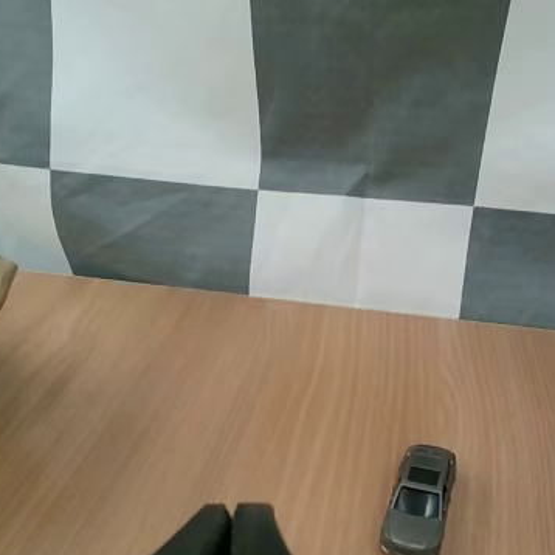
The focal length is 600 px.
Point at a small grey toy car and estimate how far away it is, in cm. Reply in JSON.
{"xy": [420, 492], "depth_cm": 26.8}
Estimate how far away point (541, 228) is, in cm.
41.1
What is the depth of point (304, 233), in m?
0.44
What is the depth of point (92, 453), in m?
0.31
